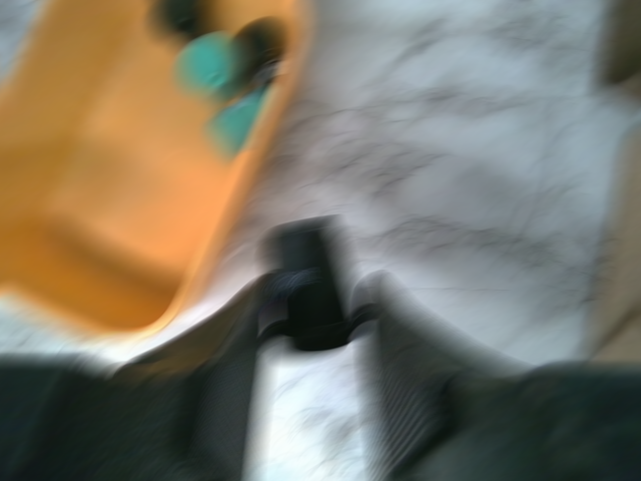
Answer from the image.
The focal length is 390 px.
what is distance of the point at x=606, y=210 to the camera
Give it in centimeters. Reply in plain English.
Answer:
About 26.6cm.
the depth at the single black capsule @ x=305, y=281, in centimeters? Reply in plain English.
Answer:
Roughly 13.1cm.
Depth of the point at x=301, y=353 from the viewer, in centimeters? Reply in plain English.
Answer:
That's 12.8cm.
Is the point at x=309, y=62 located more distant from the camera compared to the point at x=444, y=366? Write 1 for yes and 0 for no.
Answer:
1
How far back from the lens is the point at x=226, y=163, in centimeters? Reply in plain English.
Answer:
Approximately 28.8cm.
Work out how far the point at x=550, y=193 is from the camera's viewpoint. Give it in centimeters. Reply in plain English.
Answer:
That's 27.0cm.
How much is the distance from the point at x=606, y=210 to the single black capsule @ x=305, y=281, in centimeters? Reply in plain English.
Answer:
Roughly 24.3cm in a straight line.
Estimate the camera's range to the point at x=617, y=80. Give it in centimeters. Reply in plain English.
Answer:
That's 26.6cm.
